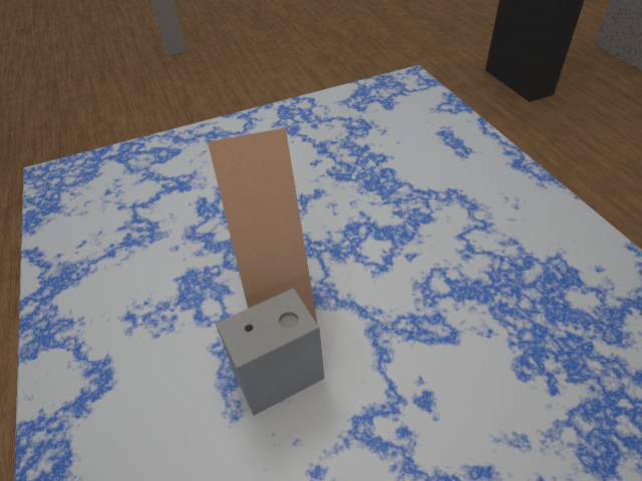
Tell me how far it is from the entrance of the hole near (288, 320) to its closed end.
Approx. 0.004 meters
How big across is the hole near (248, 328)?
Approx. 0.006 meters
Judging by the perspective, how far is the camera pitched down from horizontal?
Approx. 46 deg
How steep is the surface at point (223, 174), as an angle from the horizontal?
Approx. 72 deg
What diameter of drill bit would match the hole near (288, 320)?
Approx. 0.015 meters
